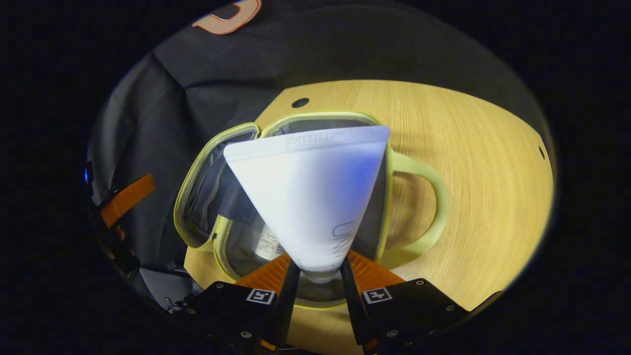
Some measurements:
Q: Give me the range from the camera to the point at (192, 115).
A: Approx. 16.9in.
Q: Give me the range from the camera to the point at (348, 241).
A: Approx. 3.8in.
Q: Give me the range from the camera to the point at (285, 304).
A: Approx. 2.9in.
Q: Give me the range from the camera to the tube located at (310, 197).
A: Approx. 2.6in.
